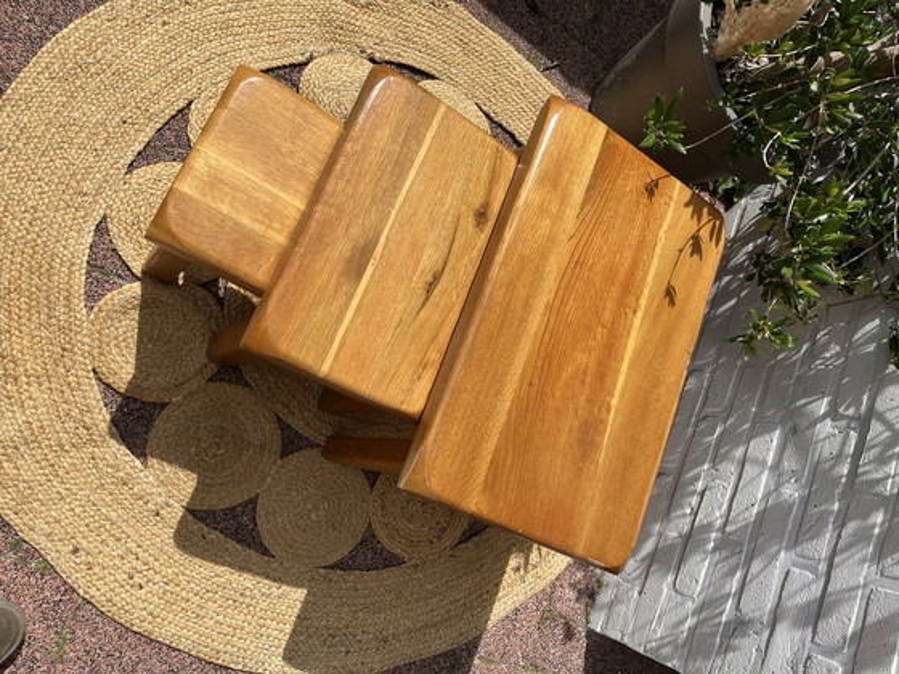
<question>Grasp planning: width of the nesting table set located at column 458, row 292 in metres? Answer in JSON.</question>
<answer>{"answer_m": 0.54}</answer>
